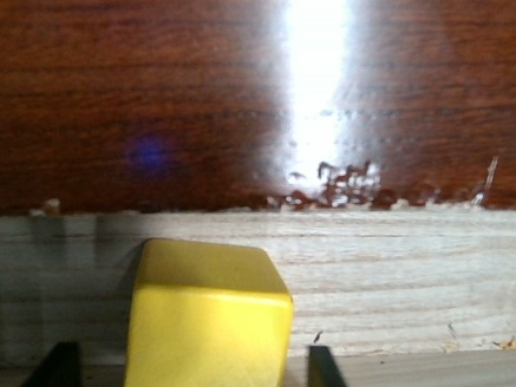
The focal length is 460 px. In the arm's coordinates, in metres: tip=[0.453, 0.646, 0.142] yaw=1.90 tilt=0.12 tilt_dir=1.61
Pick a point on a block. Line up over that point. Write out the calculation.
Block: pixel (207, 340)
Where the gripper would land: (197, 362)
Offset right in the image ≈ 0.002 m
Offset up in the image ≈ 0.019 m
Image right, in the arm's axes = (cos(yaw), sin(yaw)) = (cos(1.90), sin(1.90)) = (-0.323, 0.946)
Image up, in the arm's axes = (-sin(yaw), cos(yaw)) = (-0.946, -0.323)
Move = offset right × image right + offset up × image up = 0.002 × (-0.323, 0.946) + 0.019 × (-0.946, -0.323) = (-0.019, -0.004) m
Goal = tip + move = (0.453, 0.646) + (-0.019, -0.004) = (0.434, 0.642) m
Distance to move = √((-0.019)² + (-0.004)²) = 0.019 m
Lined up already (within 0.02 m)? 0.019 < 0.02, so yes
